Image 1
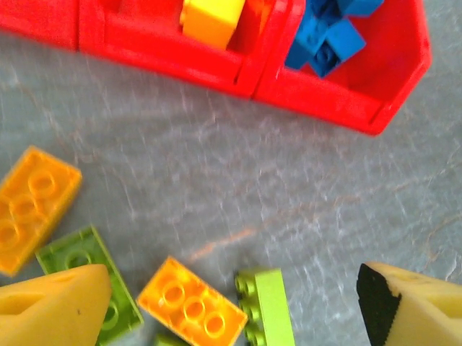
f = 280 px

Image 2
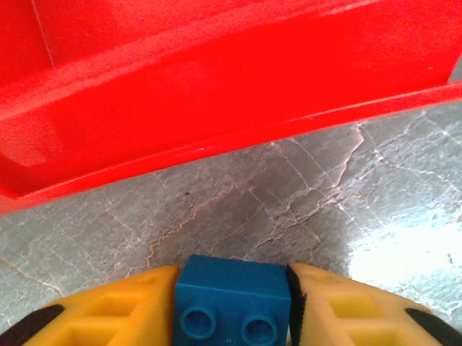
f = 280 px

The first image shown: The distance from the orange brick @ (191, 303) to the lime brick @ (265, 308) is 46 millimetres.
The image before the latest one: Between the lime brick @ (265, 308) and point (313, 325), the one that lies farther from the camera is point (313, 325).
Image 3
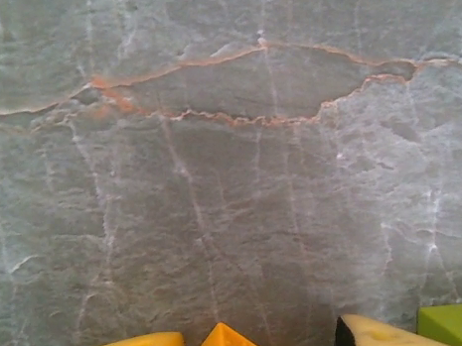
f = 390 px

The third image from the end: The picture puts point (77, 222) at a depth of 182 millimetres.
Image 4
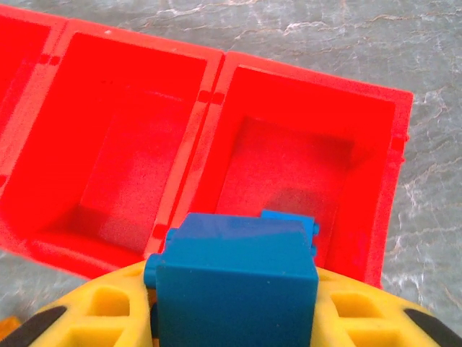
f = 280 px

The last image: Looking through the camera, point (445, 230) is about 225 millimetres away.
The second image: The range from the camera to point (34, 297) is 106 millimetres.
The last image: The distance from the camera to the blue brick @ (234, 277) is 65 millimetres.
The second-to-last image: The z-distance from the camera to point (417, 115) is 92 millimetres.
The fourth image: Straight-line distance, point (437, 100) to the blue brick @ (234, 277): 269 millimetres.
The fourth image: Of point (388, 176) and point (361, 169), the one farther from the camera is point (361, 169).
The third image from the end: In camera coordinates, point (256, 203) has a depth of 91 millimetres.
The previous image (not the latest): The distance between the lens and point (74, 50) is 85 millimetres.
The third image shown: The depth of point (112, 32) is 86 millimetres.
